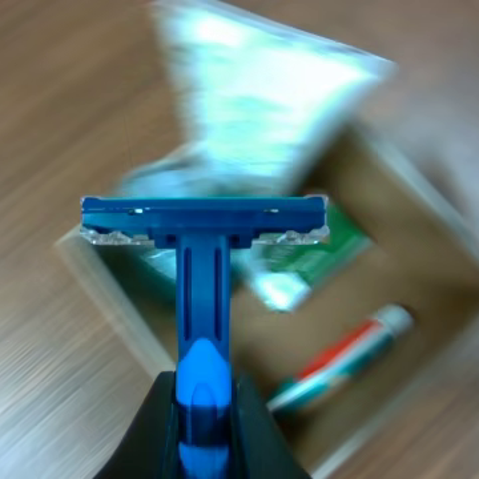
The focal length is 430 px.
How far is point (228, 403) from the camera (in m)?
0.078
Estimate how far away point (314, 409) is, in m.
0.316
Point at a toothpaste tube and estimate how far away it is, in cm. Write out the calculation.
Position in the image: (342, 361)
Opposite edges: (329, 349), (350, 377)
Size in the image = √((350 - 329)² + (377 - 349)²) = 35 px
Physical size ≈ 2.4 cm
Depth = focal length × physical size / size in the image = 430 × 2.4 / 35 = 29.5 cm
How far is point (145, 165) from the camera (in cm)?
36.5
